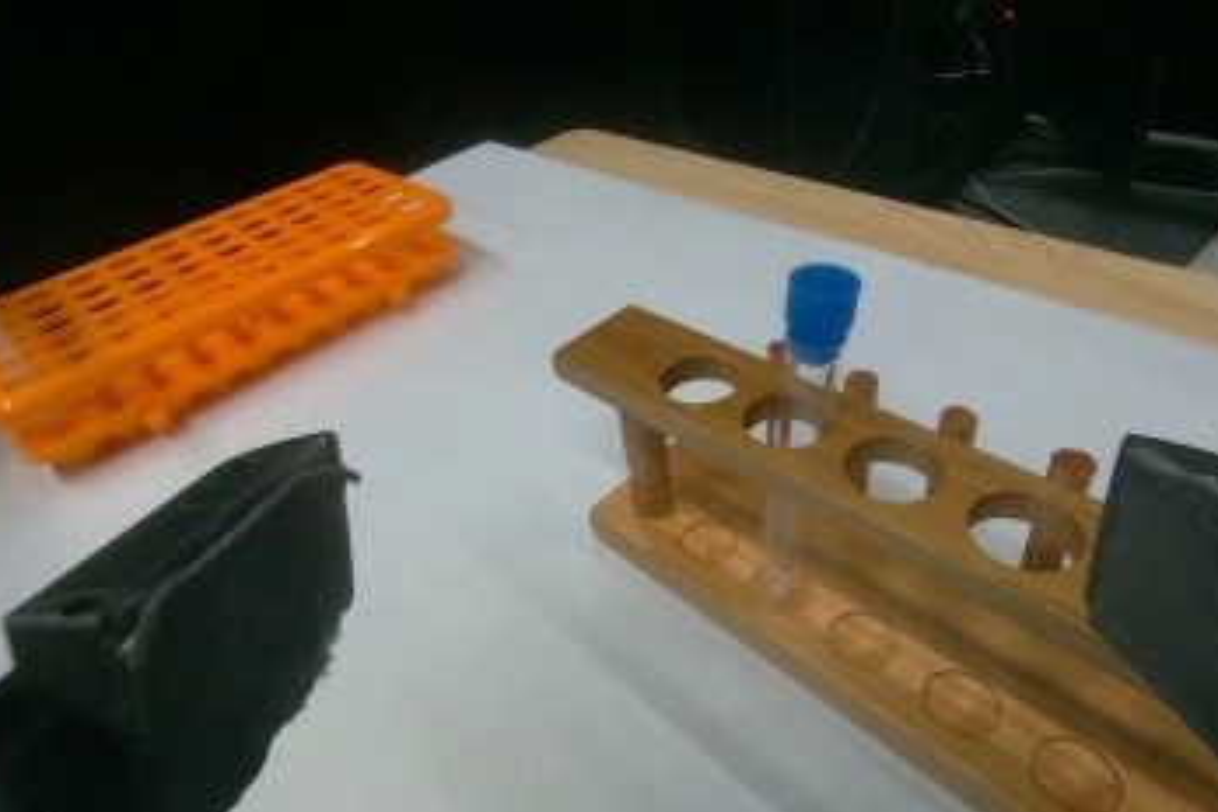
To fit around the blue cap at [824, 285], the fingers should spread 1.4 cm.
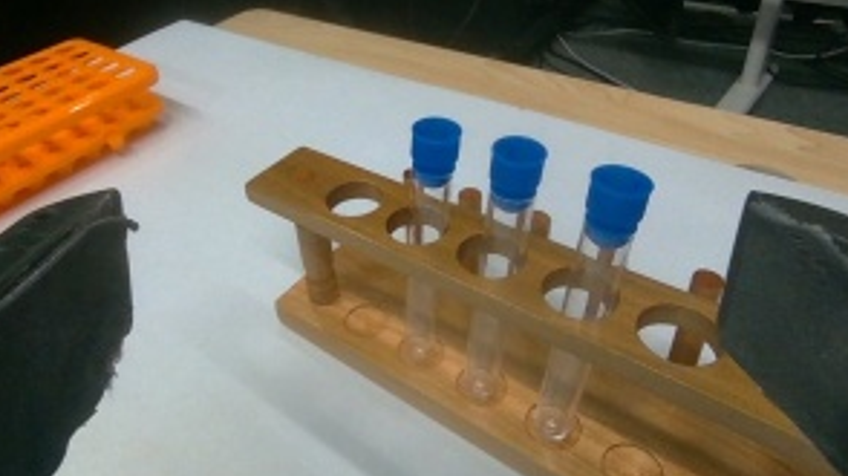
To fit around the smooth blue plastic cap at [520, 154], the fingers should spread 1.4 cm.
